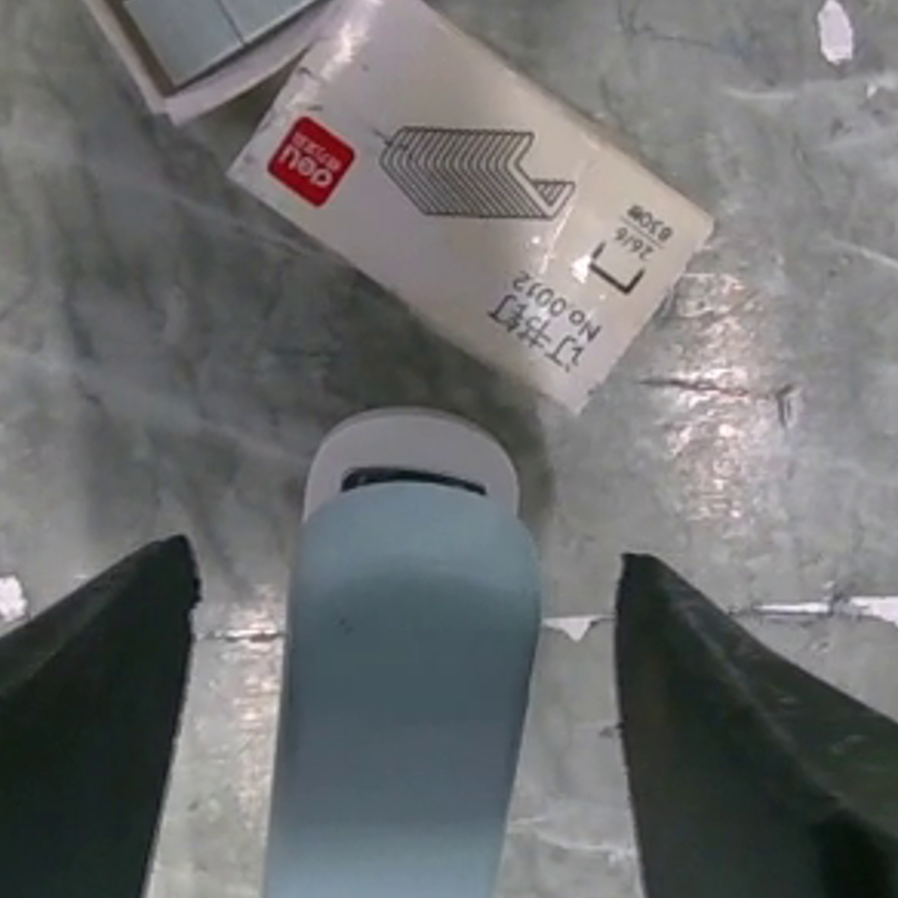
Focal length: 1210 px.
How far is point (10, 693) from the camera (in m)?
0.097
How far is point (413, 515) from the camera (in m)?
0.138
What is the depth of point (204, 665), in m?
0.182
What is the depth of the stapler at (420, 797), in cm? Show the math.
Actual size ~ 2.8 cm
Edge pixels: (275, 781), (510, 807)
Size in the image = sqrt((510 - 275)**2 + (807 - 781)**2) = 236 px
Depth = focal length * actual size / size in the image = 1210 * 2.8 / 236 = 14.4 cm
